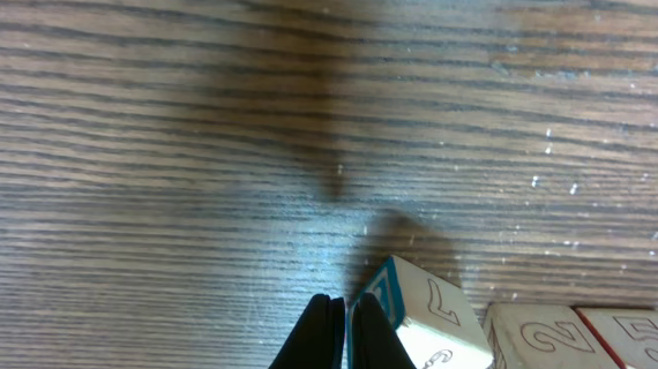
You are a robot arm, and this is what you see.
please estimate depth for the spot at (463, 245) 4.8 in
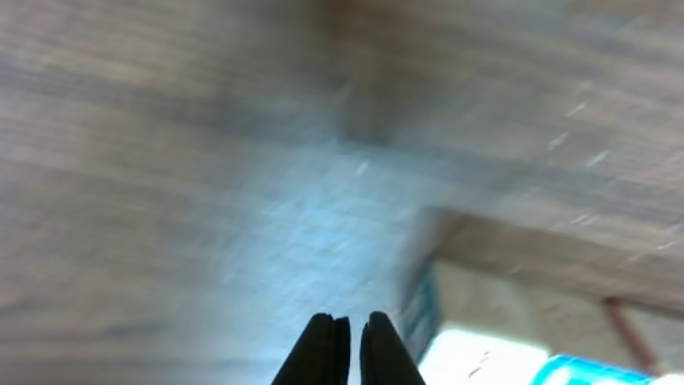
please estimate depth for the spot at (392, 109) 4.6 in
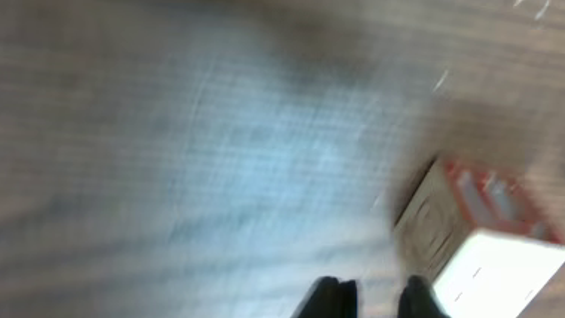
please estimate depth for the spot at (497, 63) 4.4 in
